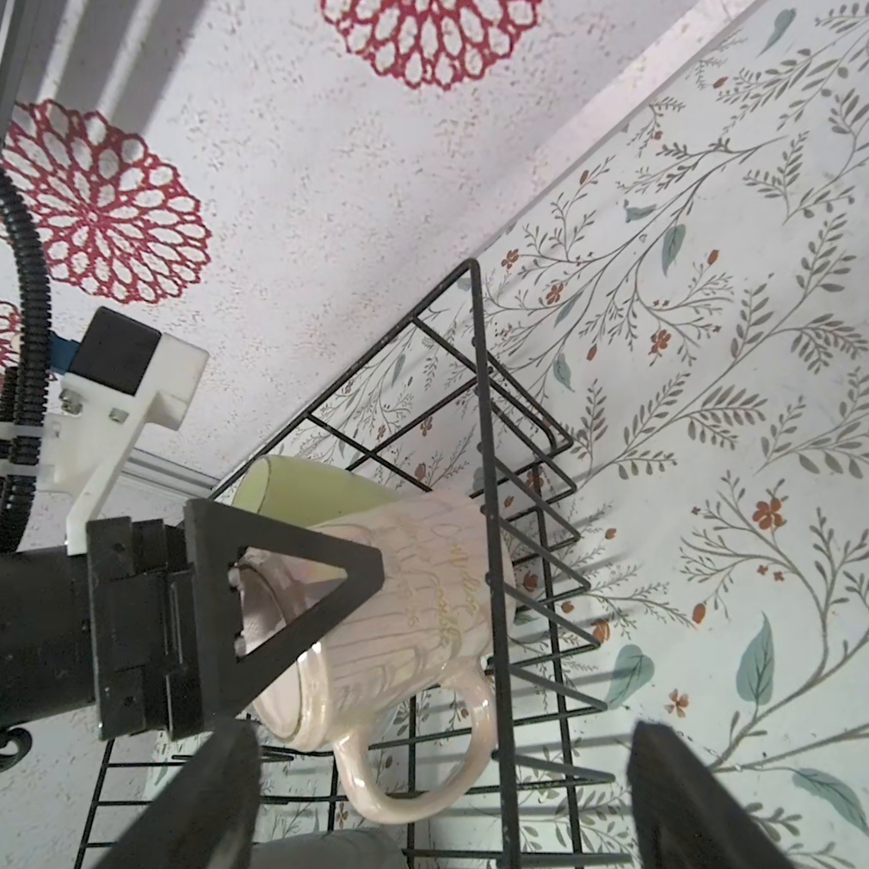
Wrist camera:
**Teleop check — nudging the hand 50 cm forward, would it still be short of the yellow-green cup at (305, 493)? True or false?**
false

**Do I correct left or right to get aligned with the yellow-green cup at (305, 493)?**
left

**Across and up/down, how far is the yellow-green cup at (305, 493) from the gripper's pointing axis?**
9.2 cm left, 11.0 cm down

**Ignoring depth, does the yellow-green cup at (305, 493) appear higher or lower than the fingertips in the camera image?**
higher

